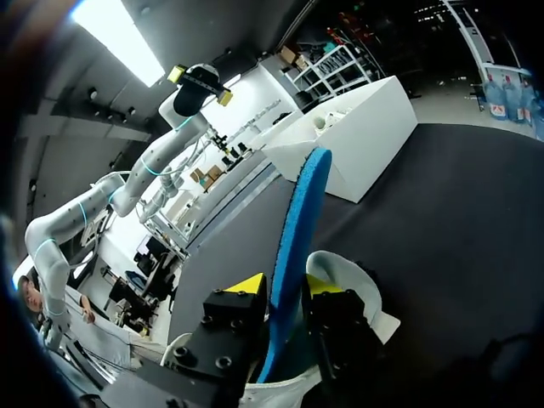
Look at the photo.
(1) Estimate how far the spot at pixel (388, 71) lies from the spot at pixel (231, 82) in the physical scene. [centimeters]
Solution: About 369.1 centimeters.
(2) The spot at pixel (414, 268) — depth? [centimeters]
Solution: Roughly 16.0 centimeters.
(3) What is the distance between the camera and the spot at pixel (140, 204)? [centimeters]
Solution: That's 140.3 centimeters.
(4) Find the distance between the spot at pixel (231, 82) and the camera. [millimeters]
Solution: Around 3637 millimeters.
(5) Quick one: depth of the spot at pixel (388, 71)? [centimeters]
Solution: About 201.1 centimeters from the camera.
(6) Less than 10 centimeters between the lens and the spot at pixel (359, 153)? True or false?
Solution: False
